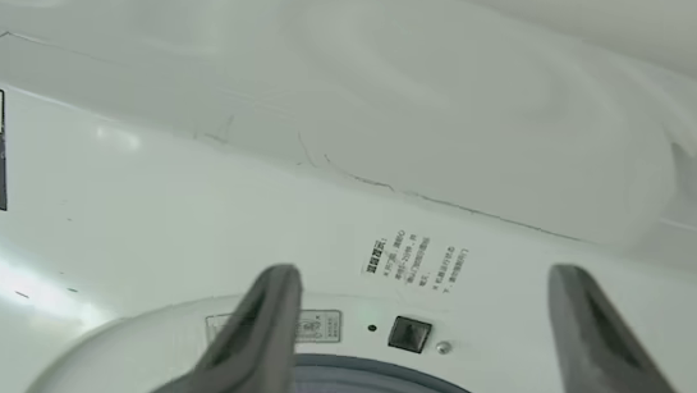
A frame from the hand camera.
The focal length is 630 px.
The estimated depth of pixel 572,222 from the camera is 31.8 centimeters.
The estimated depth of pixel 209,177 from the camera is 30.5 centimeters.
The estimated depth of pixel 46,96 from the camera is 29.7 centimeters.
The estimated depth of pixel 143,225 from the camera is 32.3 centimeters.
